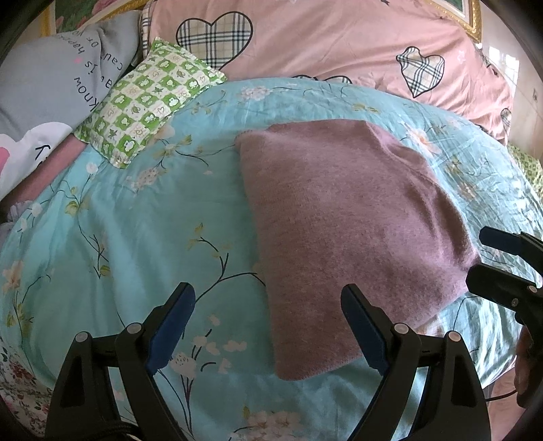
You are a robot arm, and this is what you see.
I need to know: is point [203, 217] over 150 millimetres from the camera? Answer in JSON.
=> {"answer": true}
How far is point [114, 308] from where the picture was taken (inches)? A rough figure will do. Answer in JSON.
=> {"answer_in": 6}
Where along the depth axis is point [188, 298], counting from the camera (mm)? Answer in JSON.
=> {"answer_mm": 105}
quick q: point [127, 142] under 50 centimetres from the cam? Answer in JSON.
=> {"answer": true}
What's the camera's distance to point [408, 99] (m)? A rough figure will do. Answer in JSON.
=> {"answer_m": 0.44}
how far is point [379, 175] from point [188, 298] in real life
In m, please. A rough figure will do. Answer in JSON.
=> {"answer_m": 0.20}
